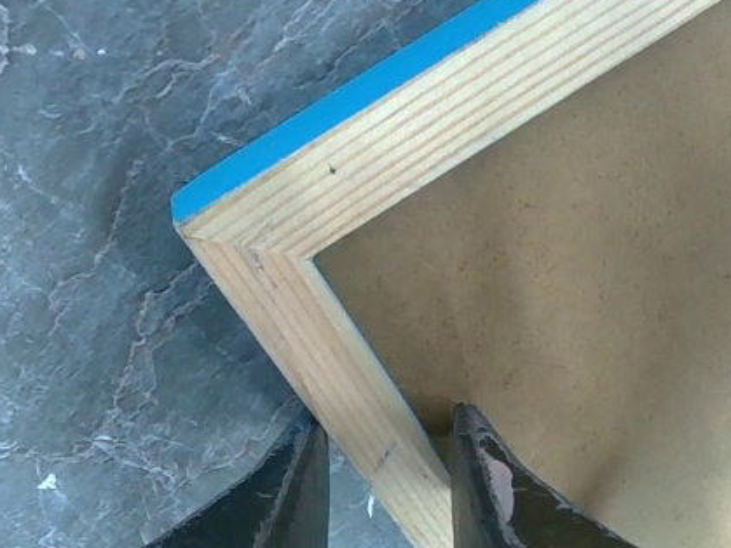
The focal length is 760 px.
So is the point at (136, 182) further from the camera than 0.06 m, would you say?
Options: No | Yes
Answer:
Yes
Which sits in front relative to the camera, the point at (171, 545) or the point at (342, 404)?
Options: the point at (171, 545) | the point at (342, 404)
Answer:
the point at (171, 545)
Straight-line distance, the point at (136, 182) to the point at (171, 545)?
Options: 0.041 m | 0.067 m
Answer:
0.067 m
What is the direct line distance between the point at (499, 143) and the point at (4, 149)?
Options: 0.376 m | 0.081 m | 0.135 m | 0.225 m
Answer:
0.081 m
